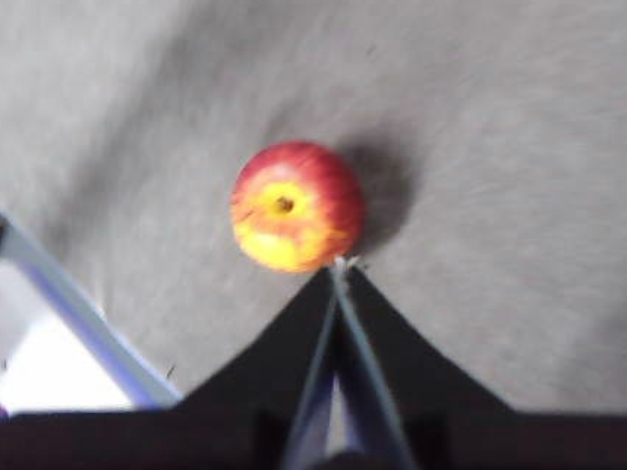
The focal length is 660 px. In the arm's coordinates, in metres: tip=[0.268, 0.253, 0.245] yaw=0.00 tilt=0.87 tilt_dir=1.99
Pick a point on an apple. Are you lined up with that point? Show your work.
Apple: pixel (296, 207)
Spot straight below the gripper: (537, 377)
Offset right in the image ≈ -0.110 m
Offset up in the image ≈ 0.085 m
Image right, in the arm's axes = (cos(yaw), sin(yaw)) = (cos(0.00), sin(0.00)) = (1.000, 0.000)
Image up, in the arm's axes = (-sin(yaw), cos(yaw)) = (0.000, 1.000)
Move = offset right × image right + offset up × image up = -0.110 × (1.000, 0.000) + 0.085 × (0.000, 1.000) = (-0.110, 0.085) m
Goal = tip + move = (0.268, 0.253) + (-0.110, 0.085) = (0.158, 0.338) m
Distance to move = √((-0.110)² + 0.085²) = 0.139 m
Lined up (within 0.02 m)? 0.139 ≥ 0.02, so no
